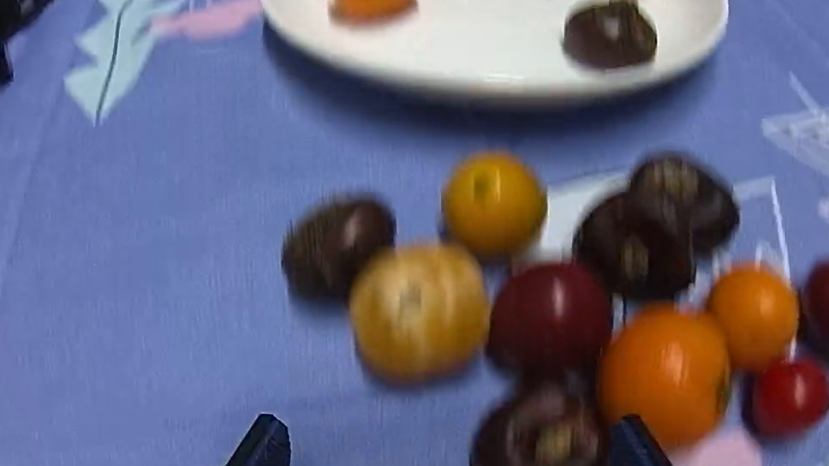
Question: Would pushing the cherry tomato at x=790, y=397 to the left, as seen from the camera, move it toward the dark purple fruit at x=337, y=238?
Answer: yes

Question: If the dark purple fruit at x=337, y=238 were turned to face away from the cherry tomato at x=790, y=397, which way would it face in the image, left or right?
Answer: left

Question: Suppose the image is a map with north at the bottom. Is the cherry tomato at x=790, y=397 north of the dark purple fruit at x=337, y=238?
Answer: yes

